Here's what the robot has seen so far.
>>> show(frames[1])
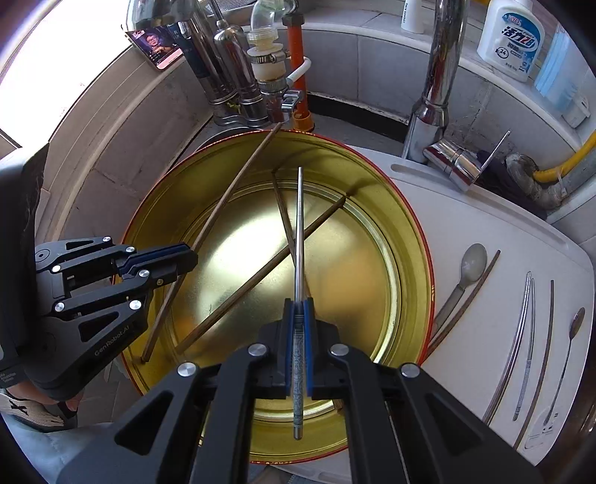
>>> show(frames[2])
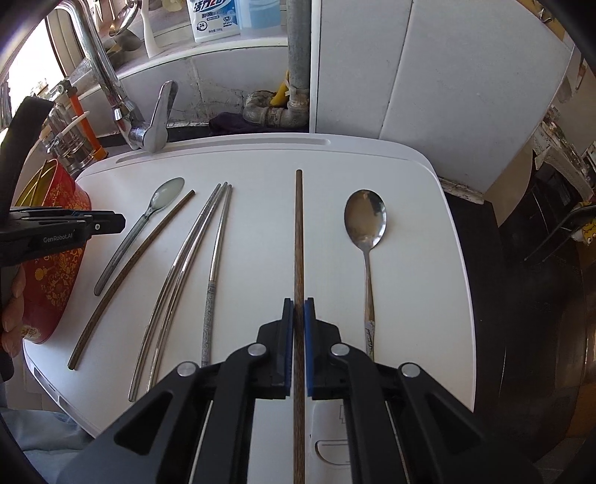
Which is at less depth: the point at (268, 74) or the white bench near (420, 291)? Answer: The white bench near (420, 291)
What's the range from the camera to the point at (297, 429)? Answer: 3.9 inches
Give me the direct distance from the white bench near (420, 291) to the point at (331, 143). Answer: 7.4 inches
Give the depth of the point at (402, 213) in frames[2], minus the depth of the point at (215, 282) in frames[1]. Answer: -1.4 inches
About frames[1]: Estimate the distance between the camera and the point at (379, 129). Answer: 12.6 inches
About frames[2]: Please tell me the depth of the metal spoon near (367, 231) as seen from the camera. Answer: 7.1 inches
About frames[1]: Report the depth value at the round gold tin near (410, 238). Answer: 6.1 inches
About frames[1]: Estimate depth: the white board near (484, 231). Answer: 7.9 inches
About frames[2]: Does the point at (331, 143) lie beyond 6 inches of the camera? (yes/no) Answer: Yes
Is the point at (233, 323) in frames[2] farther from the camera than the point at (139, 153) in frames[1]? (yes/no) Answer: No
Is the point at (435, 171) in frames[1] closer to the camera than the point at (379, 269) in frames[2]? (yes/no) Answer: No
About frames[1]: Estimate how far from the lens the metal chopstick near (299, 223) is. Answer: 6.2 inches
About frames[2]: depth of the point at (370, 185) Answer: 8.5 inches
